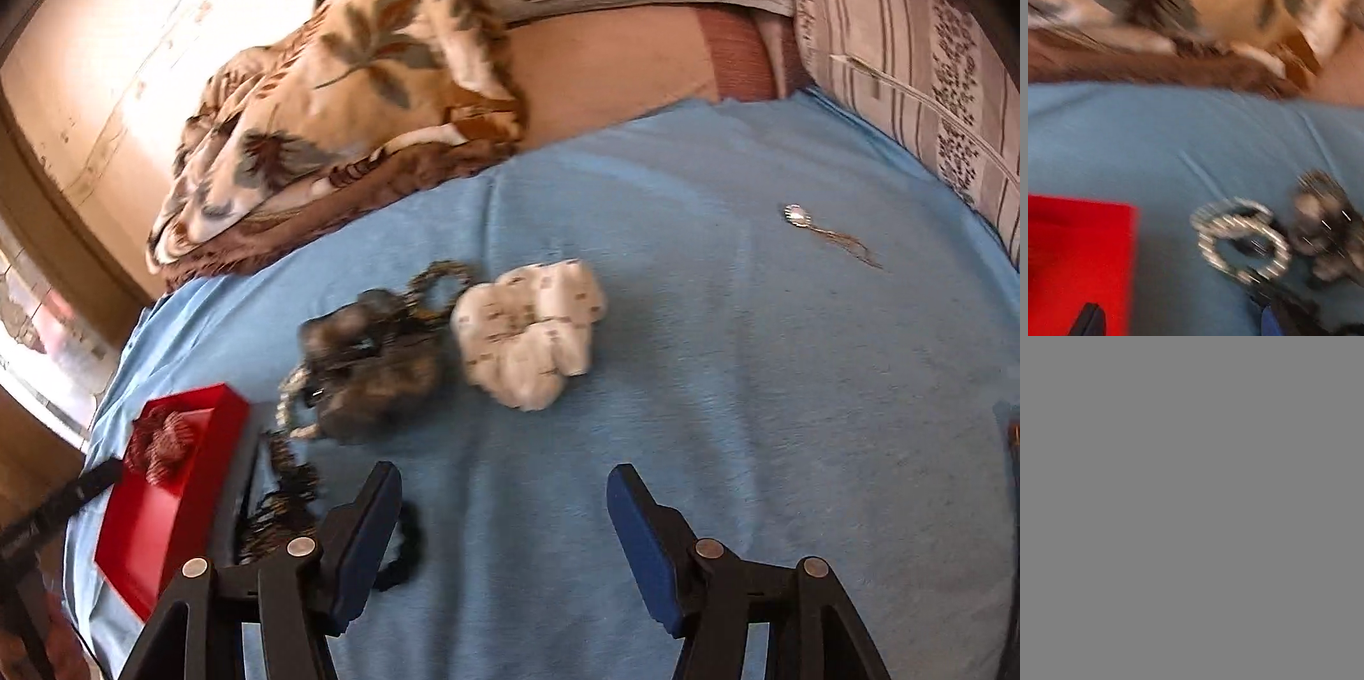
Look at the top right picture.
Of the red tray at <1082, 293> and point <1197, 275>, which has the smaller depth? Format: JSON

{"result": "red tray at <1082, 293>"}

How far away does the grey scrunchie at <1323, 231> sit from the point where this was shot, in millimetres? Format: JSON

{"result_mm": 241}

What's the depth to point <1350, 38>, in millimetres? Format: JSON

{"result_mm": 495}

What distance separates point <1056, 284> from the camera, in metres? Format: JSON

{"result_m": 0.205}

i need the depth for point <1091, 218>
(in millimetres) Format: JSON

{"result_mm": 241}

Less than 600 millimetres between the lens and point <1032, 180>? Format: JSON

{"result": true}

